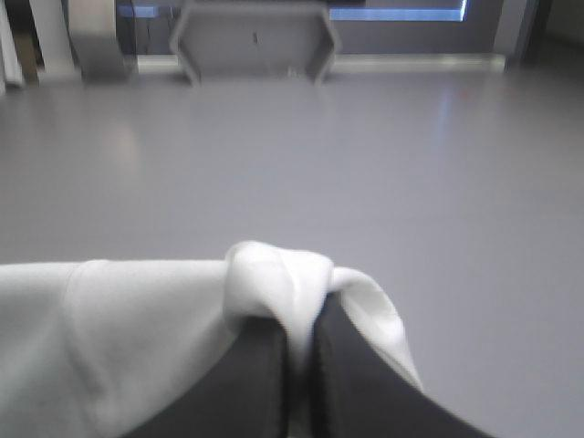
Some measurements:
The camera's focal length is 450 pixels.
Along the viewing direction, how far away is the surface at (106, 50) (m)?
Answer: ~0.915 m.
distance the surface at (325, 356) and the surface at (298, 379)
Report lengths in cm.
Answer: ~1.8 cm.
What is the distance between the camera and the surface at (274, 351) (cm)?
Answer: ~8.5 cm.
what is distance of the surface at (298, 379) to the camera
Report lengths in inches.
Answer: ~3.9 in.
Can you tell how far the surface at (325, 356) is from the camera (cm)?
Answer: ~8.4 cm.
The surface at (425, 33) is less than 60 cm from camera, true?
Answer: Nope.
